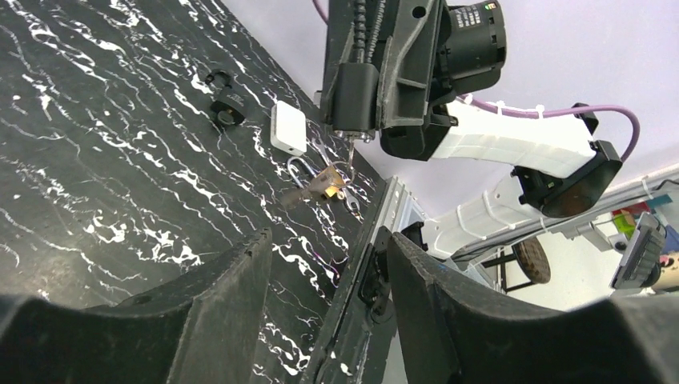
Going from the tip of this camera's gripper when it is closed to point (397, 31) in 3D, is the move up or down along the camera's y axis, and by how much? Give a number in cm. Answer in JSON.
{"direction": "up", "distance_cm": 10.5}

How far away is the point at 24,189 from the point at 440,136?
44.2cm

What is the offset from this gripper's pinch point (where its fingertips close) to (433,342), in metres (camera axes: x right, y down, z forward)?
(0.025, 0.015, -0.072)

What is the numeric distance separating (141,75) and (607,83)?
2.695 ft

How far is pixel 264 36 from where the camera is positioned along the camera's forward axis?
0.784 meters

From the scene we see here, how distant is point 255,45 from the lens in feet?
2.480

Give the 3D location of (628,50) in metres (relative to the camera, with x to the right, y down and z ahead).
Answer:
(0.522, -0.257, 0.605)

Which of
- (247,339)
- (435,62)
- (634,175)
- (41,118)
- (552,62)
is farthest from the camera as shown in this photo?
(634,175)

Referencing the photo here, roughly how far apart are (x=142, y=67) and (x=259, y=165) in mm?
234

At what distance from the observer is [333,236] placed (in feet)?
2.201

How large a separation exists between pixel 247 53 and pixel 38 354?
2.534 feet

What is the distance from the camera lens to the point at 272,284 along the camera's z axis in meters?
0.530

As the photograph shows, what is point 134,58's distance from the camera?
20.76 inches

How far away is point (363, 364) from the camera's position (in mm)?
585

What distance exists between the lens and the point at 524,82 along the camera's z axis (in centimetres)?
68.8

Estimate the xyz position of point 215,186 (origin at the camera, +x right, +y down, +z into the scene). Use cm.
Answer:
(-18.1, -1.4, 53.3)

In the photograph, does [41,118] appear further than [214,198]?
No

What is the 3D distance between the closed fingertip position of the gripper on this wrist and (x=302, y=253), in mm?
459

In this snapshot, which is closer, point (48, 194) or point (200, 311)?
point (200, 311)

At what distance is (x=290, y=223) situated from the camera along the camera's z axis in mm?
607

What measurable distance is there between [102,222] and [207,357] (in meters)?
0.413

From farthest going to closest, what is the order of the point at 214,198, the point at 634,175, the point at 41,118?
the point at 634,175 > the point at 214,198 > the point at 41,118

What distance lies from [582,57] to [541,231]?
0.408 m

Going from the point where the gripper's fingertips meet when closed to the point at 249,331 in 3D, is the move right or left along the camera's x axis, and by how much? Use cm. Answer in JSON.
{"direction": "left", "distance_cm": 2.4}

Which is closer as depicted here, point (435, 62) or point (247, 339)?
point (247, 339)

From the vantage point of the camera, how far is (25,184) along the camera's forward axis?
0.368 meters

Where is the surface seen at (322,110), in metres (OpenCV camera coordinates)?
(-0.005, -0.041, 0.167)
